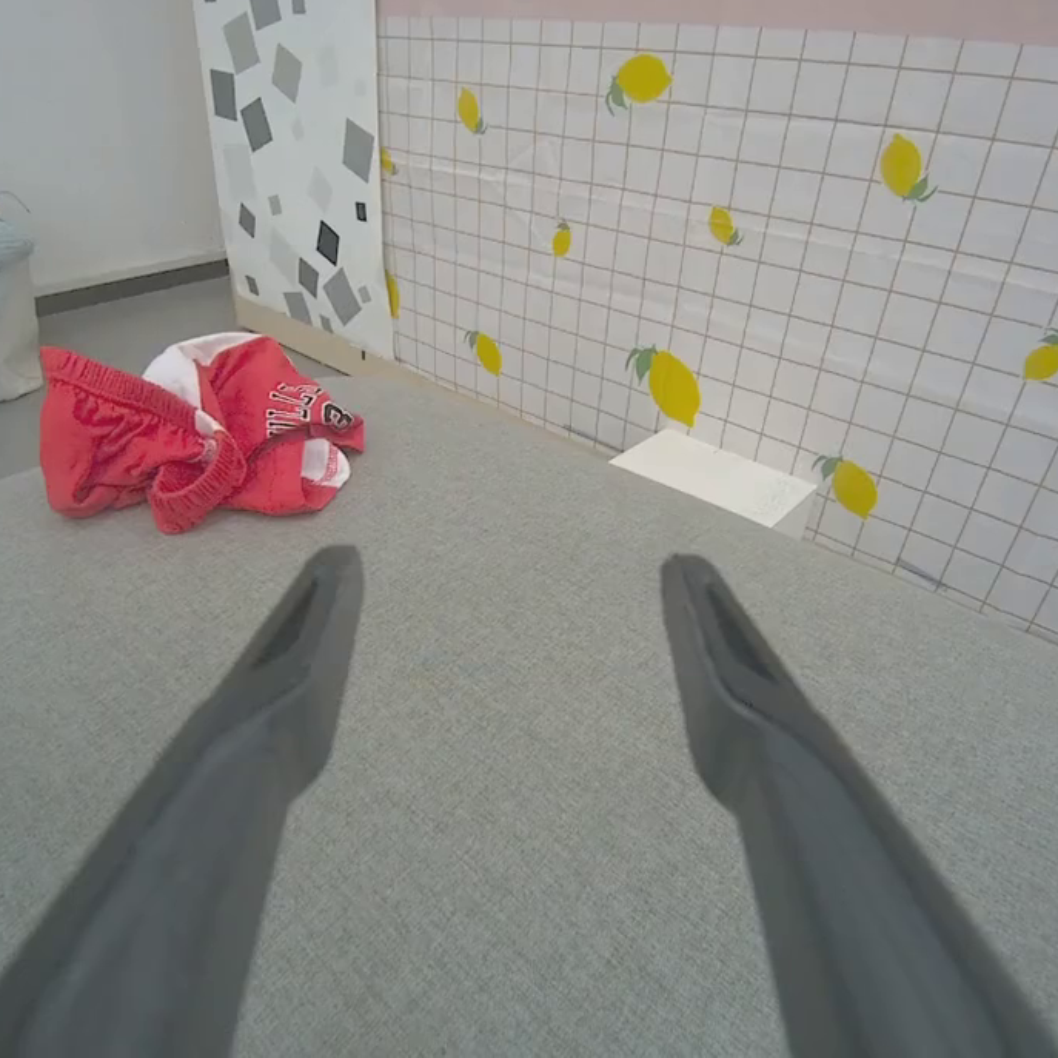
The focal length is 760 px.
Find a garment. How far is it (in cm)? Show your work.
Position in the image: (199, 436)
Edges: (41, 444), (360, 421)
Apparent span = √((360 − 41)² + (444 − 421)²) = 320 px
Physical span ≈ 18.3 cm
Distance = focal length × physical span / apparent span = 760 × 18.3 / 320 = 43.5 cm
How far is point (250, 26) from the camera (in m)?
1.339
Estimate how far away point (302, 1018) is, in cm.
22.0
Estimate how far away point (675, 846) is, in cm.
26.3
